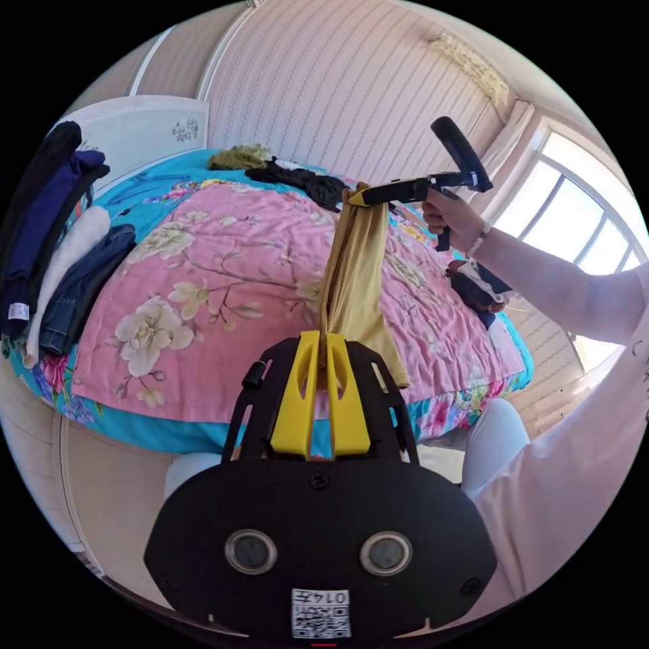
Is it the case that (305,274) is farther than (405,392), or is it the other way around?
(305,274)

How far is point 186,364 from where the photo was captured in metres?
0.24

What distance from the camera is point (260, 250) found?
1.416ft

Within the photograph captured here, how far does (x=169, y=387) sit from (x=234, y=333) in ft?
0.45

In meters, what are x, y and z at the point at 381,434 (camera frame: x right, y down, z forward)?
(0.020, 0.039, 0.064)

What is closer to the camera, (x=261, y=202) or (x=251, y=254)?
(x=251, y=254)

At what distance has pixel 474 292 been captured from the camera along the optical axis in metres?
0.73

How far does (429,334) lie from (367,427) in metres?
0.51

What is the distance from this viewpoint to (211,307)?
30.0 cm

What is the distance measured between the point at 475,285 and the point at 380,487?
1.00m

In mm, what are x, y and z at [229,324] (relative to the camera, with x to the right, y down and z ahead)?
(-168, -11, 301)

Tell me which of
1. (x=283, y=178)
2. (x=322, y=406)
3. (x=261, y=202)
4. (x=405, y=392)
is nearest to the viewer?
(x=322, y=406)

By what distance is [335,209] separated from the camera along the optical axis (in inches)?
31.09

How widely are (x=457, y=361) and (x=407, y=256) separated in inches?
20.82

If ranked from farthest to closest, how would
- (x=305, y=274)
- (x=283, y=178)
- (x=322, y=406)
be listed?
(x=283, y=178) > (x=305, y=274) > (x=322, y=406)

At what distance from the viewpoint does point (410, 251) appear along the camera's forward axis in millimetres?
830

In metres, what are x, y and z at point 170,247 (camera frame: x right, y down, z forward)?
(-0.376, -0.198, 0.337)

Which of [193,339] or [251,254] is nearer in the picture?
[193,339]

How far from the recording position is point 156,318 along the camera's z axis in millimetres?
240

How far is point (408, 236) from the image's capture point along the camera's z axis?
3.328 feet

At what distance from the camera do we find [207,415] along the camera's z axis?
0.749ft

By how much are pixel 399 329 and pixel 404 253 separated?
0.52 m

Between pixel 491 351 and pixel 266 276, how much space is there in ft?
2.83
